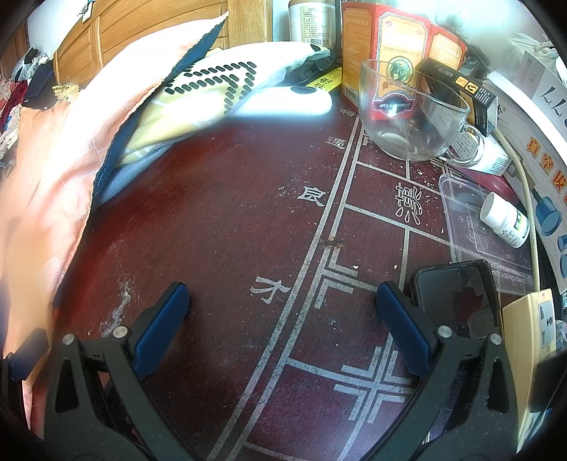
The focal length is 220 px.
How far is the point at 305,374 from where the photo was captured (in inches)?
3.49

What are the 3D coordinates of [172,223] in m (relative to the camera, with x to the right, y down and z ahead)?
(-0.075, -0.005, 0.137)

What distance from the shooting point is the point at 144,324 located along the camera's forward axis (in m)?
0.068

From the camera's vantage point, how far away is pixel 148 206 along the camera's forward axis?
0.476 feet

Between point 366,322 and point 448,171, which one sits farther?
point 448,171

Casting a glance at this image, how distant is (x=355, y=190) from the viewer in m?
0.153

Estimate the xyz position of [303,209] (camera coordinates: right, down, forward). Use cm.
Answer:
(1.4, -1.4, 14.3)

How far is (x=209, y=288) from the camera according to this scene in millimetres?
113

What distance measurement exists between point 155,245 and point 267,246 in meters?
0.074

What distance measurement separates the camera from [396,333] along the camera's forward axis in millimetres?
79

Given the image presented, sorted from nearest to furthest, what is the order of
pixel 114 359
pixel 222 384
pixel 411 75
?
pixel 114 359 → pixel 222 384 → pixel 411 75

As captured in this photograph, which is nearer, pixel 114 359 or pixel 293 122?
pixel 114 359

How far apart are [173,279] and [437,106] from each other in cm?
20.4

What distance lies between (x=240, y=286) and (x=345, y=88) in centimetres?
26.9

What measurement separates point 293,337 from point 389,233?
0.289 feet

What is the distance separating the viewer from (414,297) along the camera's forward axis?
9.9 centimetres

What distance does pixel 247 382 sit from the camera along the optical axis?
8.7cm
